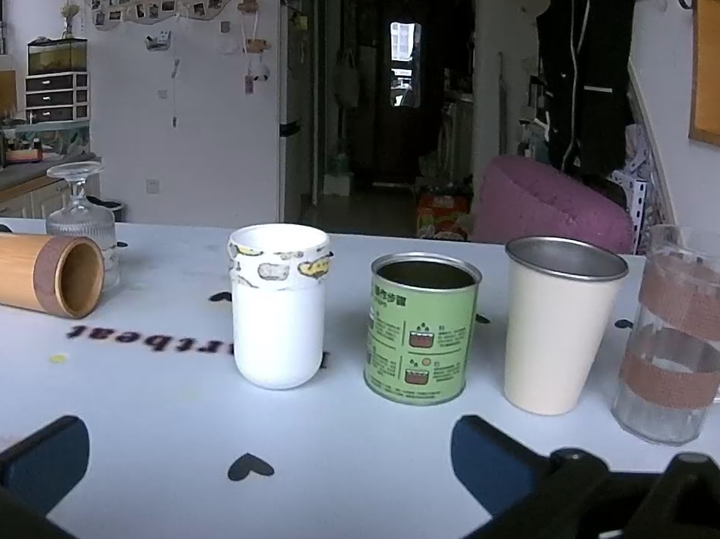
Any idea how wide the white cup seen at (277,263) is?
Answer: To fit around the white cup seen at (277,263), the fingers should spread 2.2 inches.
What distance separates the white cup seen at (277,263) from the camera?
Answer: From the viewpoint of this photo, the white cup seen at (277,263) is 12.6 inches away.
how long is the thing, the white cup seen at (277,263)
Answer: From one end to the other, the white cup seen at (277,263) is roughly 4.2 inches.
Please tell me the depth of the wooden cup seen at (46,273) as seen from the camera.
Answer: Seen from the camera, the wooden cup seen at (46,273) lies at a depth of 16.7 inches.
